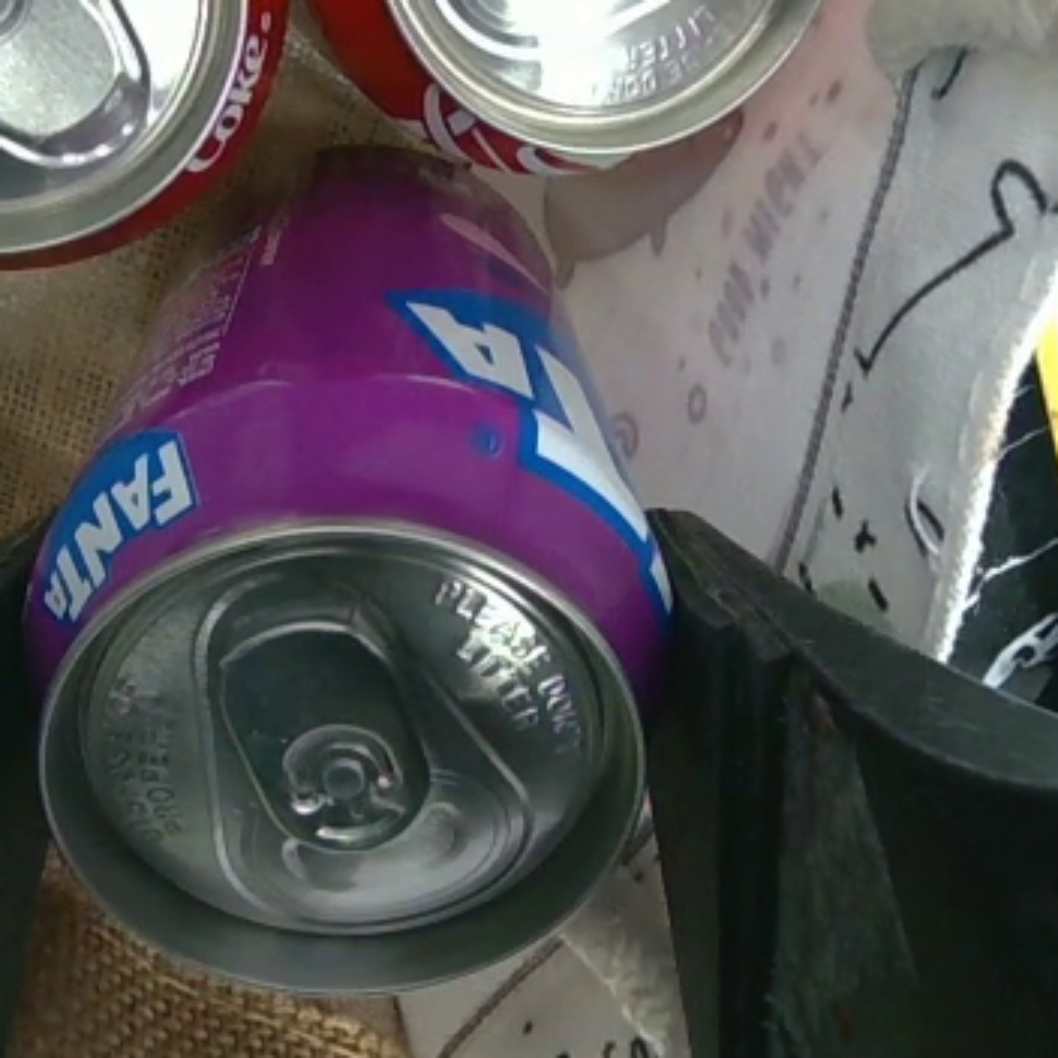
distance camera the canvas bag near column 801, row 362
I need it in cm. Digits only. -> 13.2
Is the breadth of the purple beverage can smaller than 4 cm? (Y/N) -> N
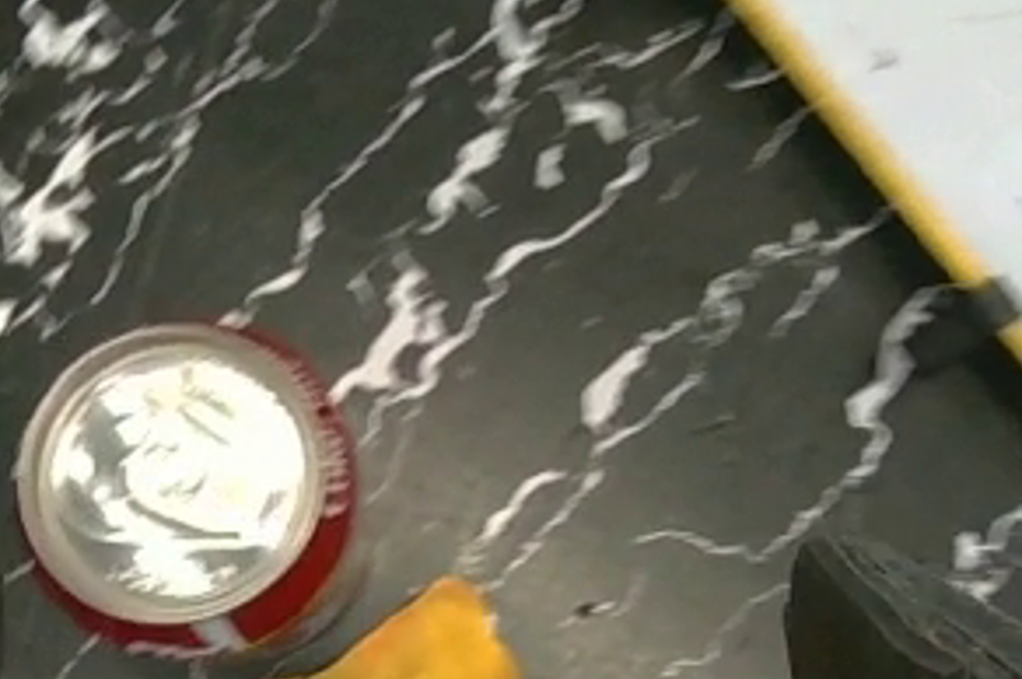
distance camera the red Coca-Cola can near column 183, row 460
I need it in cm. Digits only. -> 24.9
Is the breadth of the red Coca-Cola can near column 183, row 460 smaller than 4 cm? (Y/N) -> N
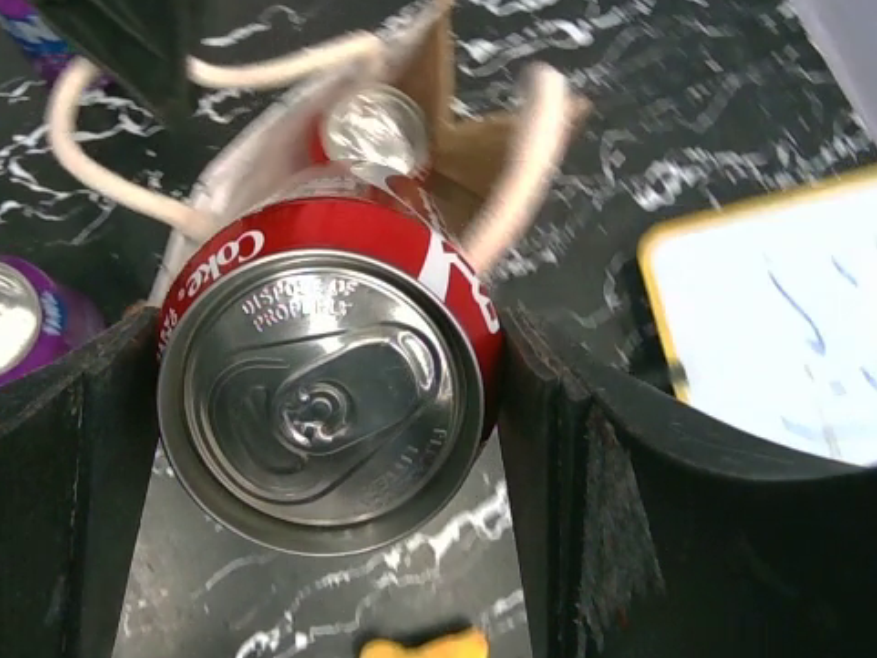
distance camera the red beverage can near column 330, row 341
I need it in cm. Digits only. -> 11.6
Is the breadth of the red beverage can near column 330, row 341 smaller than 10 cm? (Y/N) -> Y
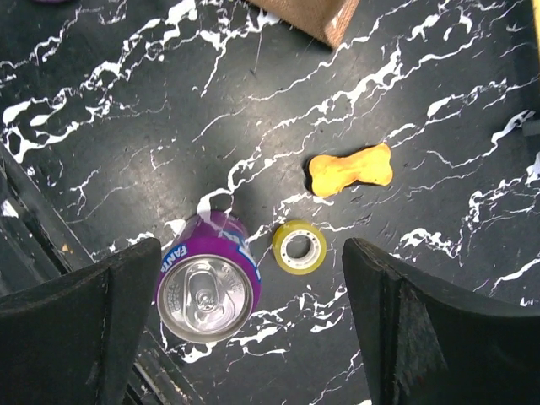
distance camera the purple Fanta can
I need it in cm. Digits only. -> 18.7
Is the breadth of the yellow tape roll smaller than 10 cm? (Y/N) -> Y
